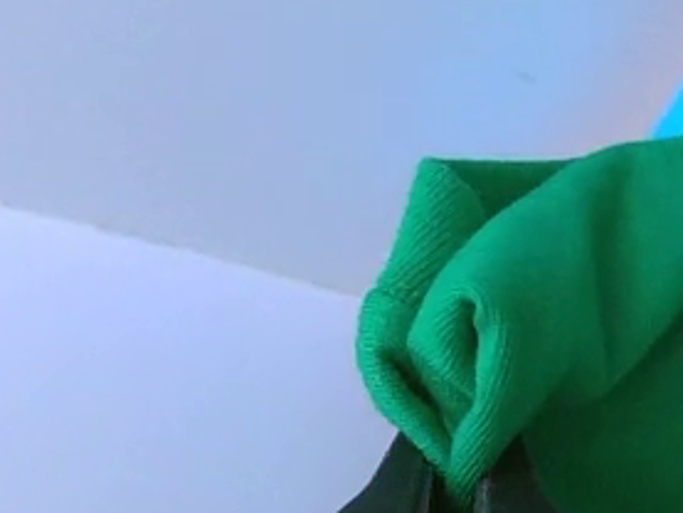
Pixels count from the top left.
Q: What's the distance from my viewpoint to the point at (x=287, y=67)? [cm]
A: 50.5
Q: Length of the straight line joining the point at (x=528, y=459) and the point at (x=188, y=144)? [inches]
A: 18.0
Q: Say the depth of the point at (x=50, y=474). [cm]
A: 51.5
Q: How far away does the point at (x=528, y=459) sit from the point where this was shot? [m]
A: 0.116
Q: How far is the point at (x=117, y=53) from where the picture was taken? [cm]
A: 50.2
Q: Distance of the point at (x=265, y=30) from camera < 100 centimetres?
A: yes
